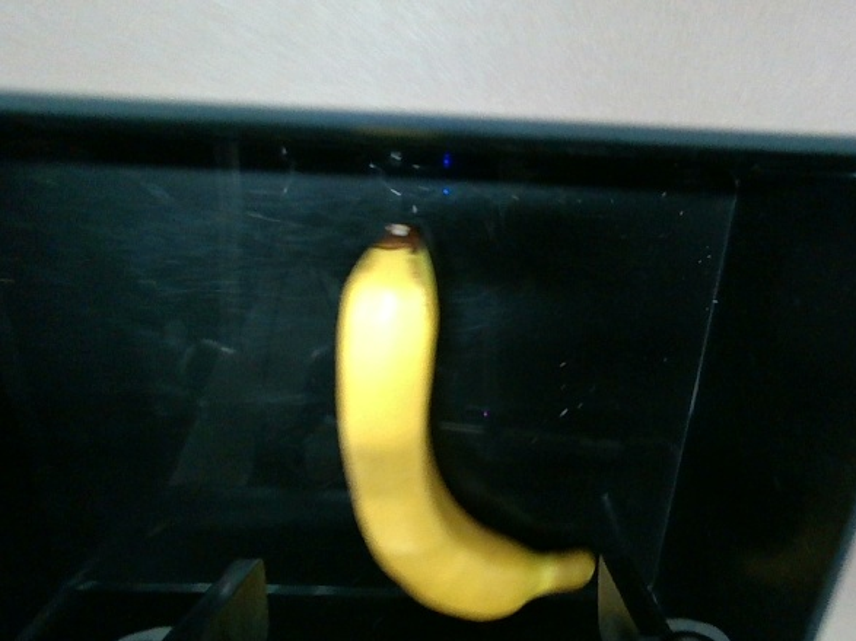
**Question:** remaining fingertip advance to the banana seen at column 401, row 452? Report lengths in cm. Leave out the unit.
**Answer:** 6.1

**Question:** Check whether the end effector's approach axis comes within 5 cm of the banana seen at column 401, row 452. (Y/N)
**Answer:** Y

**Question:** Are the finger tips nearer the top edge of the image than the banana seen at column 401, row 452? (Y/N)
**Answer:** N

